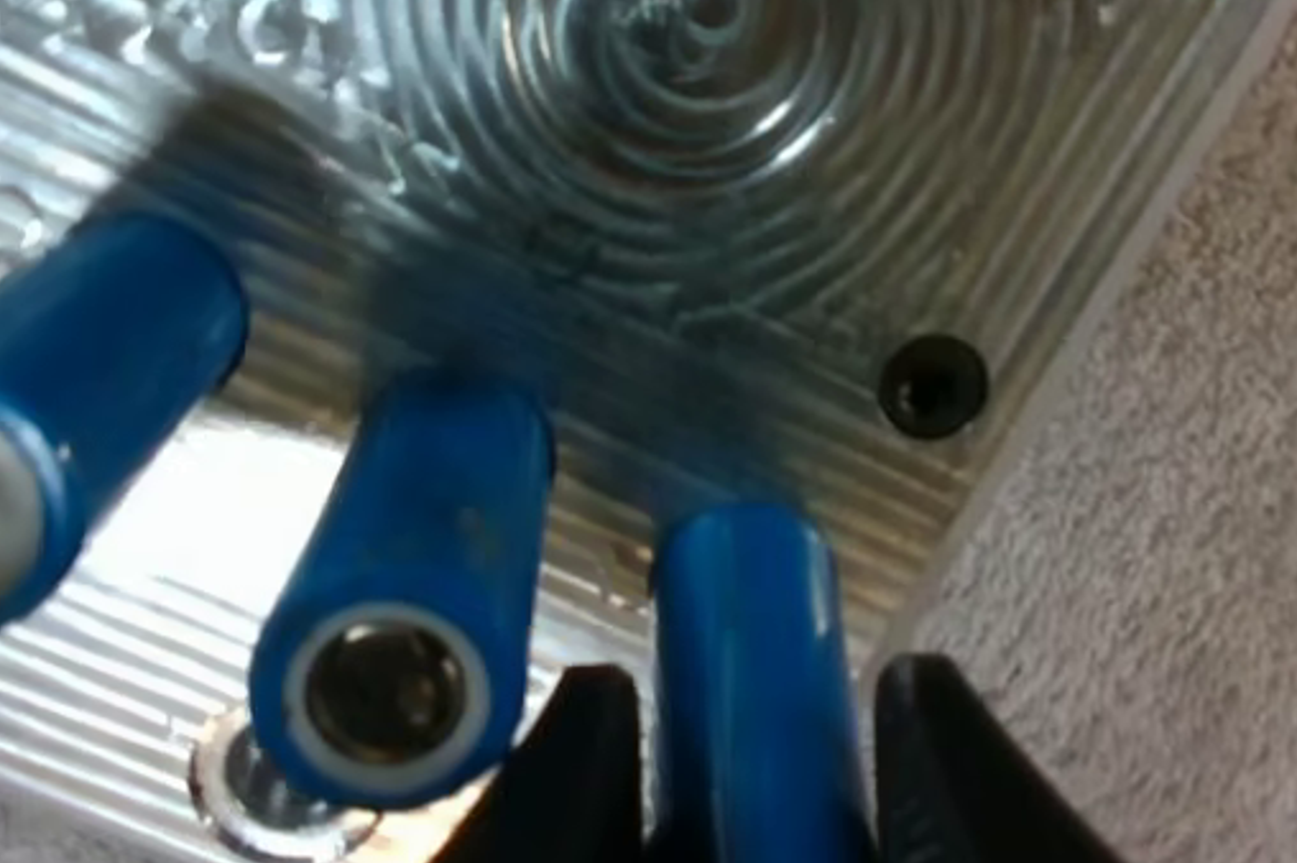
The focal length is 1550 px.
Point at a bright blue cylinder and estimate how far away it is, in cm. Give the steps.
Pixel: (749, 631)
Endpoints: (660, 713), (851, 704)
Size in pixels = √((851 − 660)² + (713 − 704)²) = 191 px
Real size ≈ 1.5 cm
Distance = focal length × real size / size in pixels = 1550 × 1.5 / 191 = 12.2 cm
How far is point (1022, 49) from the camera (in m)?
0.136
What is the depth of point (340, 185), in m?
0.135
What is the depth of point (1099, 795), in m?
0.226
